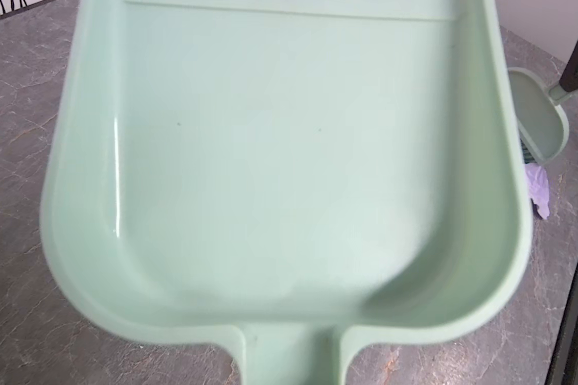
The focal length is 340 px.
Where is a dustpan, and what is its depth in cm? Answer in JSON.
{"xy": [284, 200], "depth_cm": 12.3}
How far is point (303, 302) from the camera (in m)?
0.119
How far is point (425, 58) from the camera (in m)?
0.132
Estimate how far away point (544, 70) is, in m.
0.581
